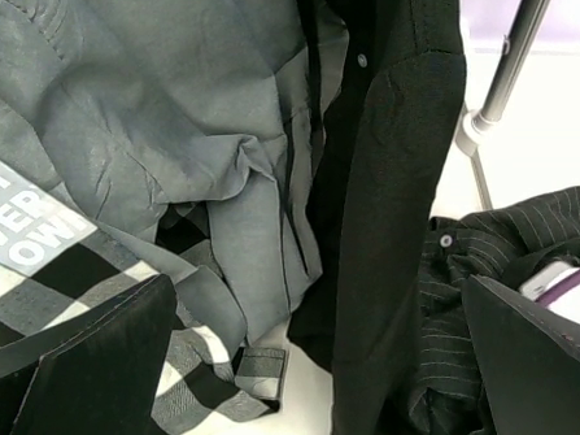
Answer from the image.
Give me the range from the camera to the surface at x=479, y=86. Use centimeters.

Around 61.6 cm.

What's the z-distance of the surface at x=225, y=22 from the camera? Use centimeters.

37.4 cm from the camera.

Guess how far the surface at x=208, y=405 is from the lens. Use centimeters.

Roughly 38.0 cm from the viewpoint.

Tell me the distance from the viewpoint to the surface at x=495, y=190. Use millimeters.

It's roughly 522 mm from the lens.

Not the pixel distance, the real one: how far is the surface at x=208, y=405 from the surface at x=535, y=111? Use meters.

I get 0.510 m.

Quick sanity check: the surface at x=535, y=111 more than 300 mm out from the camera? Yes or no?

Yes

